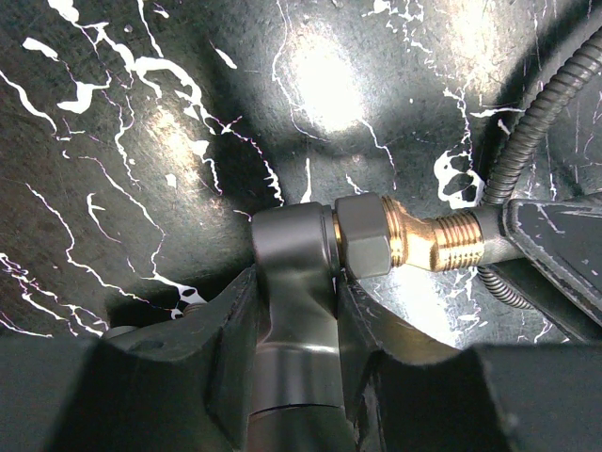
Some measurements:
Estimate how far the spot at (238, 239) lies from the spot at (111, 72) in the physical scene.
A) 0.17 m B) 0.09 m
=> B)
I want to know how far the spot at (384, 33) is from the camera.
A) 0.44 m B) 0.26 m C) 0.16 m
=> C)
I'd like the distance from the camera to the spot at (386, 82).
A) 0.08 m B) 0.79 m C) 0.17 m D) 0.36 m
=> C)
distance from camera to the spot at (377, 394)?
A) 0.12 m B) 0.02 m C) 0.04 m D) 0.07 m
=> D)
Range to the spot at (111, 72)?
A) 0.26 m B) 0.15 m
=> B)
